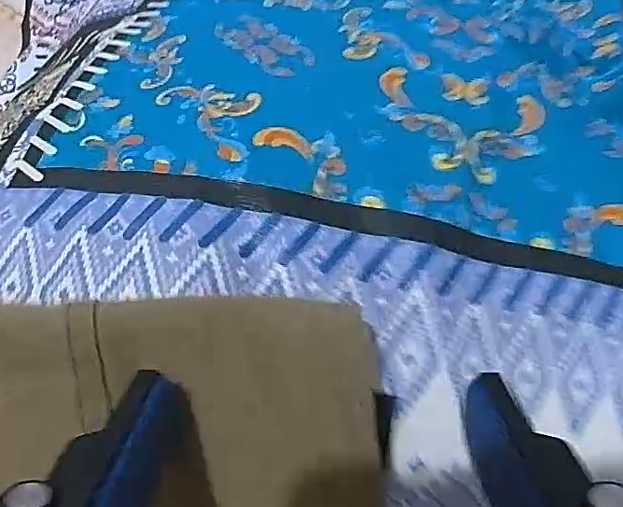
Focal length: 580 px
Prompt: Can you tell how far the bed @ (x=426, y=112) is from the camera (millimeters)? A rough figure will do.
Response: 165

Prompt: The point at (x=515, y=449): more than 200 mm from the lens or not? Answer yes or no.
Response: No.

Prompt: How far is the point at (x=135, y=167) from the bed @ (x=426, y=112) (millimeters)? A rough figure will do.
Response: 85

Prompt: Depth of the point at (x=588, y=136) from the viewer (millimeters)? A rough figure will do.
Response: 176

Prompt: Based on this photo, what's the distance between the point at (x=579, y=335) and the point at (x=588, y=136) (millimeters)? A rough figure will do.
Response: 71

